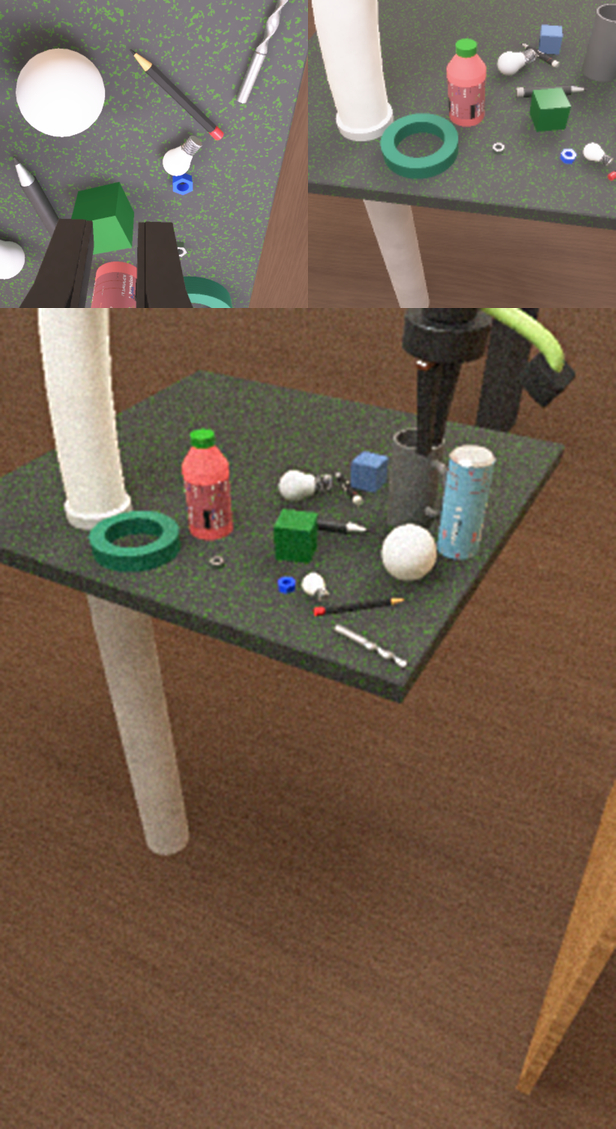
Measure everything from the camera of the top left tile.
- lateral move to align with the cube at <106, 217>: 2.3 centimeters to the left
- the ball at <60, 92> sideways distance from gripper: 4.7 centimeters to the left
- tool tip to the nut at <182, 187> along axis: 19.5 centimeters
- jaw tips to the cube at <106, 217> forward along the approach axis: 15.5 centimeters
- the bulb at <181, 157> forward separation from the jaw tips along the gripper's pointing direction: 17.8 centimeters
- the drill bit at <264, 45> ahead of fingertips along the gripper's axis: 18.6 centimeters
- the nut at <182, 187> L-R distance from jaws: 5.1 centimeters to the right
